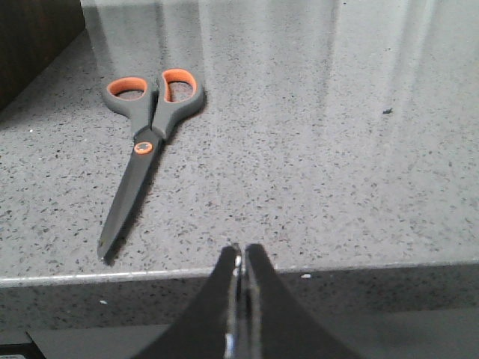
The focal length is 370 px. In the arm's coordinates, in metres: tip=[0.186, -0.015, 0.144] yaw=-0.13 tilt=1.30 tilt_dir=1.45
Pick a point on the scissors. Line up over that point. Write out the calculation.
Scissors: at (147, 143)
Where the gripper would land: (249, 334)
Offset right in the picture ~ -0.059 m
Offset up in the picture ~ 0.120 m
Picture right, in the arm's axes = (cos(yaw), sin(yaw)) = (cos(-0.13), sin(-0.13)) = (0.992, -0.130)
Picture up, in the arm's axes = (-sin(yaw), cos(yaw)) = (0.130, 0.992)
Move = offset right * picture right + offset up * picture up = -0.059 * (0.992, -0.130) + 0.120 * (0.130, 0.992) = (-0.043, 0.127) m
New position = tip + move = (0.186, -0.015) + (-0.043, 0.127) = (0.143, 0.112) m
Distance to move = sqrt((-0.043)**2 + 0.127**2) = 0.134 m
Already lined up (within 0.02 m)? 0.134 >= 0.02, so no
